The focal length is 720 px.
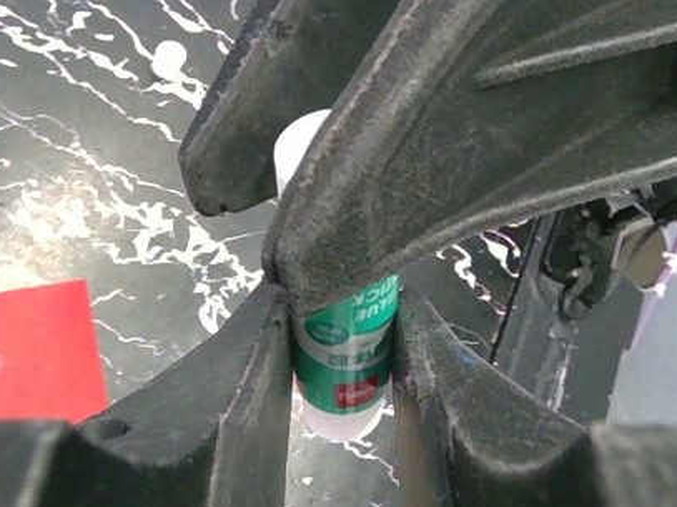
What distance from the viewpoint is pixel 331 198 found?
3.43 inches

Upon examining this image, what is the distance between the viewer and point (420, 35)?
0.271 feet

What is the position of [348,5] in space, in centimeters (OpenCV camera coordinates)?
(0.2, -3.7, 10.5)

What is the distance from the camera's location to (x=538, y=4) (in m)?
0.088

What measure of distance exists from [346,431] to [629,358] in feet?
1.849

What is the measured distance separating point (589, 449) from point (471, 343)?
54.8 centimetres

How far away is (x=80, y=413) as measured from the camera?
0.433m

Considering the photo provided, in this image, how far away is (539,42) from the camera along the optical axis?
91mm

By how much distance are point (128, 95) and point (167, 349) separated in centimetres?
18.1

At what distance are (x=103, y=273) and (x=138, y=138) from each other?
0.099 meters

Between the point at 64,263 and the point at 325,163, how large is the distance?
1.326 ft

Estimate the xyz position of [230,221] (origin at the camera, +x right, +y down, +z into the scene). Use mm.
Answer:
(-76, -23, 511)

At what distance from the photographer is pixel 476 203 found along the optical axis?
0.335 ft

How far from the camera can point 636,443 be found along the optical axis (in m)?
0.034

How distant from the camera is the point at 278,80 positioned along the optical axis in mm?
106

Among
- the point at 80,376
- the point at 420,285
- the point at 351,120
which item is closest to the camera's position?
the point at 351,120

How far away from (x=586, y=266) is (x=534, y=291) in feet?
0.198

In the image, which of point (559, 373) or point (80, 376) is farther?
point (559, 373)

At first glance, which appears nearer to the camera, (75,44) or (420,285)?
(75,44)

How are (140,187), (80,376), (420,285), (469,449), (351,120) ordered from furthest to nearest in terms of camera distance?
(420,285) → (140,187) → (80,376) → (351,120) → (469,449)

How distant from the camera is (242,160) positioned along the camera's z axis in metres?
0.109

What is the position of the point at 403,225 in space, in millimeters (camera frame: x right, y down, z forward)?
(9, -4, 95)
